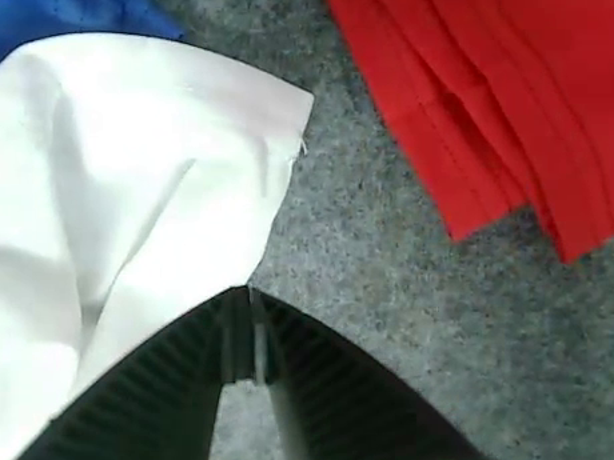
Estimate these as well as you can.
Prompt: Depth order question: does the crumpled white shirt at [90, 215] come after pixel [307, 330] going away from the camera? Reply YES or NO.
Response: YES

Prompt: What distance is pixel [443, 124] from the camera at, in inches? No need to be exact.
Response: The camera is 7 in from pixel [443, 124].

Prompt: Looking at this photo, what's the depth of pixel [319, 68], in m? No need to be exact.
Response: I'd say 0.17 m.

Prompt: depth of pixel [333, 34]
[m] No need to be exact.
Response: Close to 0.17 m.

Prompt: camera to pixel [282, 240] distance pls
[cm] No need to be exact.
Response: Close to 19 cm.

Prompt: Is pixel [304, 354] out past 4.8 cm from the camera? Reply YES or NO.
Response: YES

